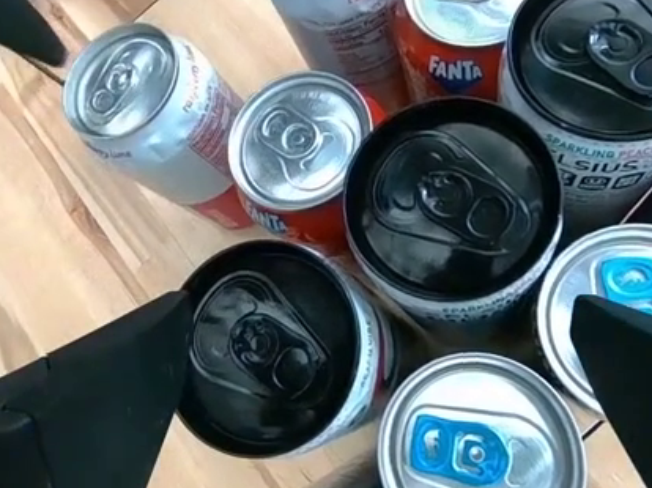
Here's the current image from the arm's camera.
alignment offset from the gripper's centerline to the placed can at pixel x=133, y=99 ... Left by 9.9 cm and up by 3.0 cm
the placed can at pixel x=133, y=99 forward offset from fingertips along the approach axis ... 11.8 cm
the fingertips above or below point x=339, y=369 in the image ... Above
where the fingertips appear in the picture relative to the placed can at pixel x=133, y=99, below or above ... Below
